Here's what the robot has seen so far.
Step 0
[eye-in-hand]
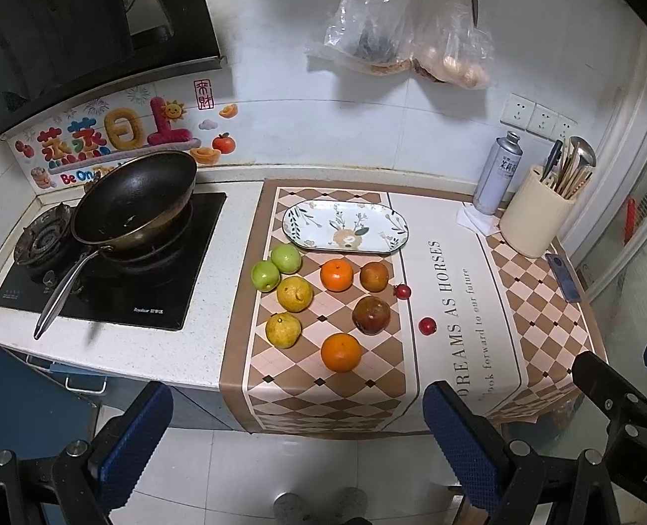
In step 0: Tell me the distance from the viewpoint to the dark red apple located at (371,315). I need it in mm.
~498 mm

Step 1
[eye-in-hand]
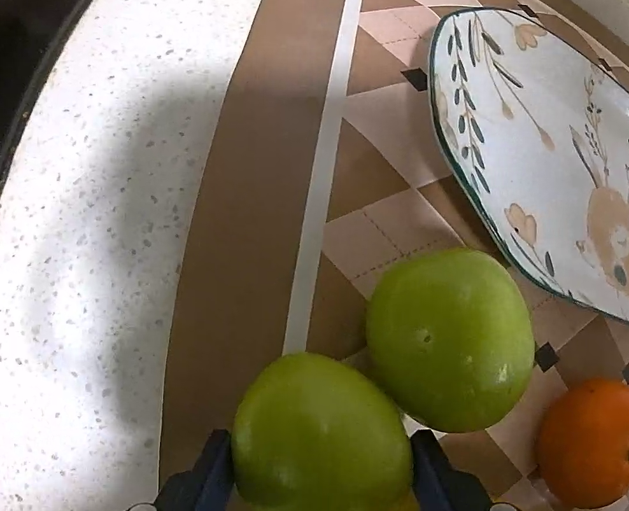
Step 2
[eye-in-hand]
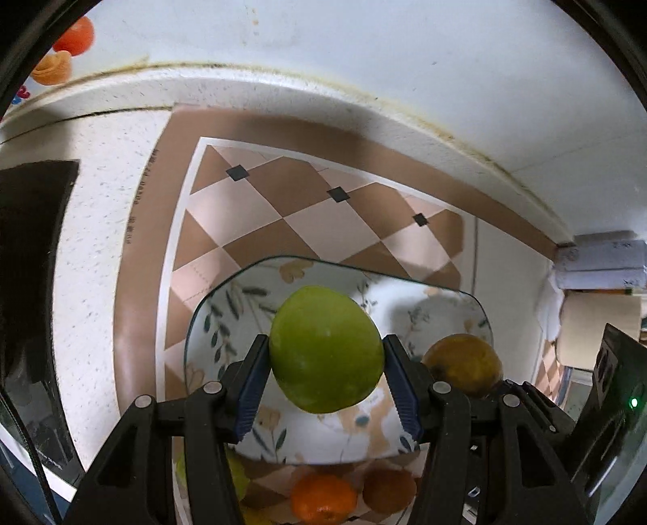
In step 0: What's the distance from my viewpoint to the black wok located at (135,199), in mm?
~646 mm

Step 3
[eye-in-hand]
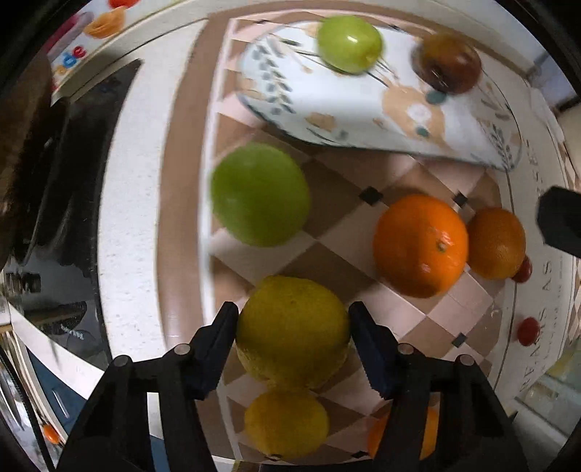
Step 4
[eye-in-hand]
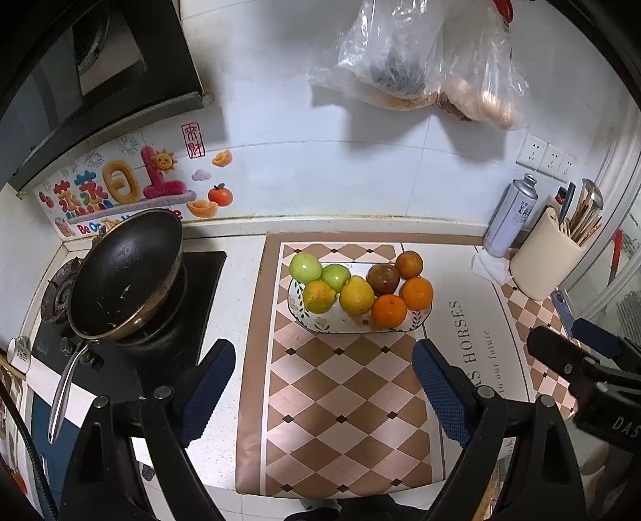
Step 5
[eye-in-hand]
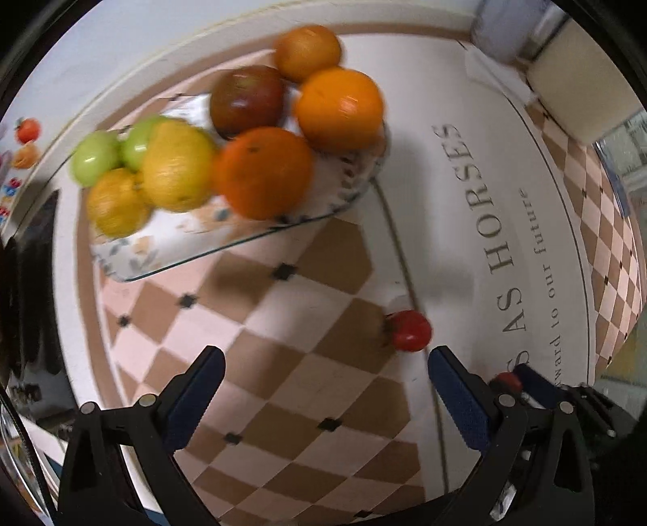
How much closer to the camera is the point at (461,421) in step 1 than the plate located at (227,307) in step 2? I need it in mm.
51 mm

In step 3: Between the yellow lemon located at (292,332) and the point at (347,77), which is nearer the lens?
the yellow lemon located at (292,332)

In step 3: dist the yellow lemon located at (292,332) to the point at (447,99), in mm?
~230 mm

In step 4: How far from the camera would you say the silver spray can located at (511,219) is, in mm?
~462 mm

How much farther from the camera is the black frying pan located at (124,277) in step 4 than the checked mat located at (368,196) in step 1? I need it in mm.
274 mm

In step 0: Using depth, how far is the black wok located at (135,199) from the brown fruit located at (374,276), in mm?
~594 mm

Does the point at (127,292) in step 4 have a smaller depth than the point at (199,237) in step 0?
yes

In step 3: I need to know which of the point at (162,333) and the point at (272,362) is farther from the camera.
the point at (162,333)

